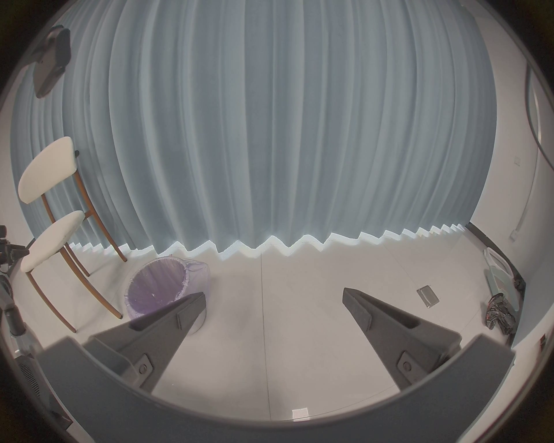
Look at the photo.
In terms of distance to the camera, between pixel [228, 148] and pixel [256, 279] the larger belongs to pixel [256, 279].
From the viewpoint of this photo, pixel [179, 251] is 31.2 inches away.
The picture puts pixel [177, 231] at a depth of 28.1 inches.
